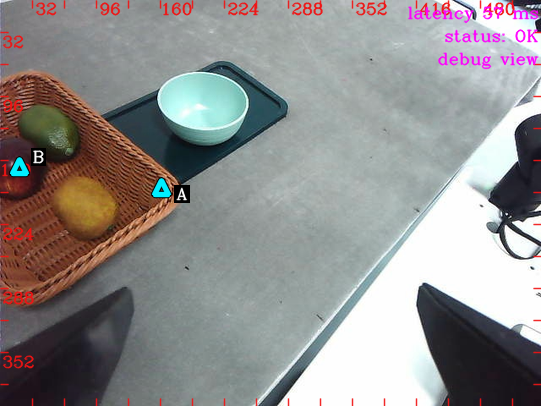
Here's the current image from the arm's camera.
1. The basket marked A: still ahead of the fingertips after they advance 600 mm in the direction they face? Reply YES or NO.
NO.
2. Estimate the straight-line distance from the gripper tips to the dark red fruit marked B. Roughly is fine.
approx 406 mm
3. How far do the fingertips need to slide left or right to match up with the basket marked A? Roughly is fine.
It comes to 130 mm left.
